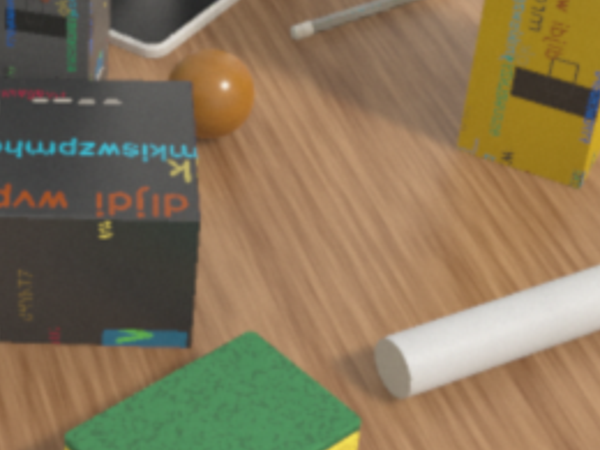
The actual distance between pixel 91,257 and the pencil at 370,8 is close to 12 in.
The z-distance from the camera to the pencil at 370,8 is 35 in.
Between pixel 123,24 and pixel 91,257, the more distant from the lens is pixel 123,24.
